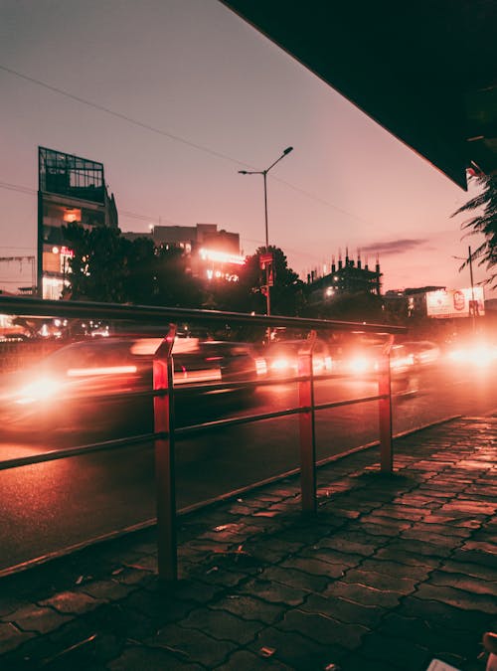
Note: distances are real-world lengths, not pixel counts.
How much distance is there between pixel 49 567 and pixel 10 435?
5455mm

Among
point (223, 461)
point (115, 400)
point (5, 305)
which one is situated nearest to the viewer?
point (5, 305)

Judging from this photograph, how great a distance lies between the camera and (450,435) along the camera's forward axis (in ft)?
23.4

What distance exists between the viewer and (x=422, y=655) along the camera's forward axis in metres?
2.07

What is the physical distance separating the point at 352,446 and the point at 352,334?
3.33 meters

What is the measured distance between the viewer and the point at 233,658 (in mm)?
2080

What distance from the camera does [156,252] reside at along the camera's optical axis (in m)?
55.6

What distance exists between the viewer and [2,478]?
5891 mm

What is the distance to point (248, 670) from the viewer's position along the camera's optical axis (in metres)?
1.99

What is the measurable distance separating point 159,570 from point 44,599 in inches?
22.0

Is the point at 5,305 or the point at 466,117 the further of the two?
the point at 466,117

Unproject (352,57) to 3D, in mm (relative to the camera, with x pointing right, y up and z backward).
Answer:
(581, 1557, -3061)

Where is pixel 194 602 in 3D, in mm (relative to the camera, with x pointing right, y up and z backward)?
(-252, -1245, -2547)

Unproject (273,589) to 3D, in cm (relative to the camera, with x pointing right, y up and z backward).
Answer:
(12, -124, -267)

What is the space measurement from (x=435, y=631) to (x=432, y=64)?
10.4 ft

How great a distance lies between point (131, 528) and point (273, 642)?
1.62 meters

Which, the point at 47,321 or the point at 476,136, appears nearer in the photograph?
the point at 47,321

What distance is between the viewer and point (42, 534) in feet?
13.5

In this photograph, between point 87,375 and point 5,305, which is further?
point 87,375

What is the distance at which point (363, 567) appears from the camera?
2.91m

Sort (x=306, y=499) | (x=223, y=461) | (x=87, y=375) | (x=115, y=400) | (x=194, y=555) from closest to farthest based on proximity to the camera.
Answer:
1. (x=115, y=400)
2. (x=194, y=555)
3. (x=306, y=499)
4. (x=223, y=461)
5. (x=87, y=375)

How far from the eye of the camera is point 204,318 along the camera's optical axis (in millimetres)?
2859

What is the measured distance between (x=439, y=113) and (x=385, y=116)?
1.76ft
